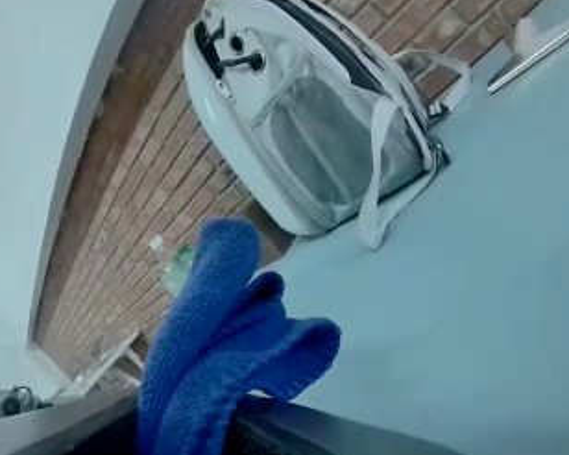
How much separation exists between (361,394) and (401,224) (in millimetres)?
198

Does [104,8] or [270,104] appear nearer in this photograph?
[270,104]

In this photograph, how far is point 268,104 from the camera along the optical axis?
13.91 inches

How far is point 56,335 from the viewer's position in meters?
1.900

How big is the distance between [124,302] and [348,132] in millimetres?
1349

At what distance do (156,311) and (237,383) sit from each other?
130.2cm

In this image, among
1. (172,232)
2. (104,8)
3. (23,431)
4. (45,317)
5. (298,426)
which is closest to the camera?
(23,431)

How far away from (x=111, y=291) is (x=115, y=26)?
1206mm

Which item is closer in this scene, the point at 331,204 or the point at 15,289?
the point at 331,204

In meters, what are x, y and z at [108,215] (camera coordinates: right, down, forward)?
(-0.703, -0.064, 0.980)

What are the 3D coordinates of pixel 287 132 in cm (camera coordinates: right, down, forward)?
(0.7, -12.1, 36.2)

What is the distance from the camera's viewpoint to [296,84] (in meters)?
0.334

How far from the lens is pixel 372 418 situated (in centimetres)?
15.1

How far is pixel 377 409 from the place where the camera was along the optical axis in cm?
15.5

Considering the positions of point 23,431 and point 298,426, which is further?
point 298,426

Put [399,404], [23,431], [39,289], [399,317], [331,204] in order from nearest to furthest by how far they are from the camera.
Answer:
1. [23,431]
2. [399,404]
3. [399,317]
4. [331,204]
5. [39,289]

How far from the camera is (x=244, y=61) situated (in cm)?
34.7

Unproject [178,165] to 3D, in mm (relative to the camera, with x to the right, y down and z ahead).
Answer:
(-314, -197, 811)

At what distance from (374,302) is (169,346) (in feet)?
0.677

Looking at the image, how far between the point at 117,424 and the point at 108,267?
4.387ft

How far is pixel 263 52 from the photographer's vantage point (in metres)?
0.332

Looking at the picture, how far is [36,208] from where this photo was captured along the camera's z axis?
0.894 metres

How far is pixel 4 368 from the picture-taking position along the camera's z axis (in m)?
1.977
